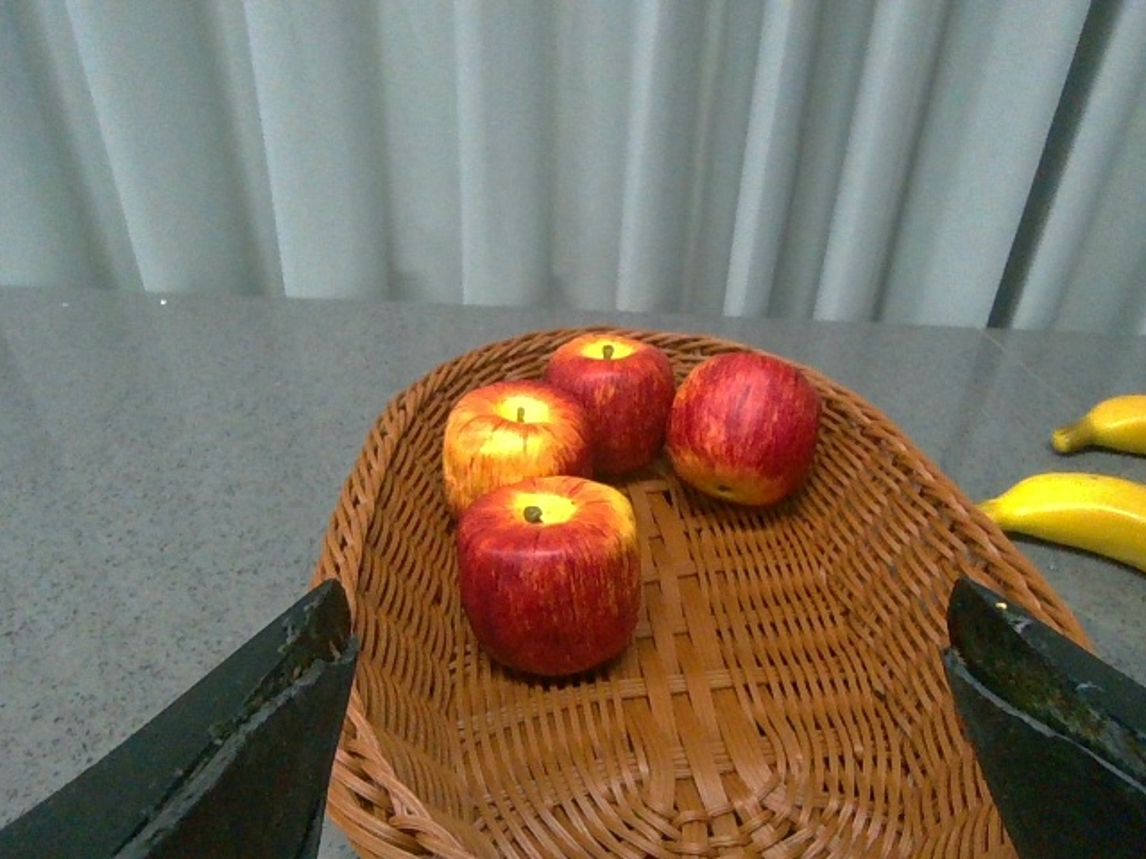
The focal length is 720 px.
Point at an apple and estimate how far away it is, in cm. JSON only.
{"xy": [547, 544], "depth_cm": 23.6}
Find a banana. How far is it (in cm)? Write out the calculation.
Location: (1084, 510)
Opposite edges: (1060, 542), (1080, 472)
Apparent size = √((1080 - 1060)² + (542 - 472)²) = 73 px
Physical size ≈ 3.7 cm
Depth = focal length × physical size / apparent size = 720 × 3.7 / 73 = 36.5 cm
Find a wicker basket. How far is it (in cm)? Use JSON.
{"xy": [774, 716], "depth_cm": 25.2}
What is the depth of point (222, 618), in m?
0.30
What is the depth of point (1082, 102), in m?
0.57
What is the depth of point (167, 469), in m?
0.40
